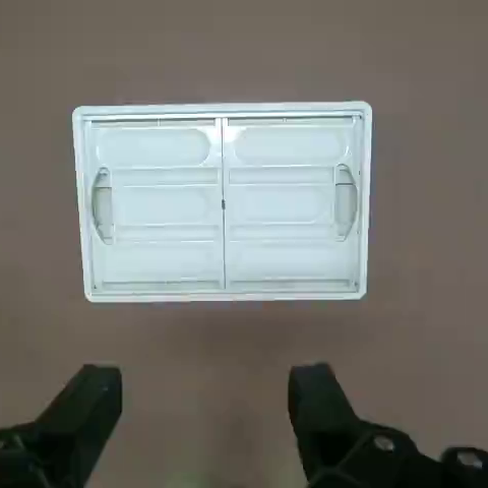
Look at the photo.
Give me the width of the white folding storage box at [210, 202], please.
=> around 27.6 cm
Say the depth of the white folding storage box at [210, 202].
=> around 57.3 cm
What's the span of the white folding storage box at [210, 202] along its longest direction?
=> around 41.8 cm
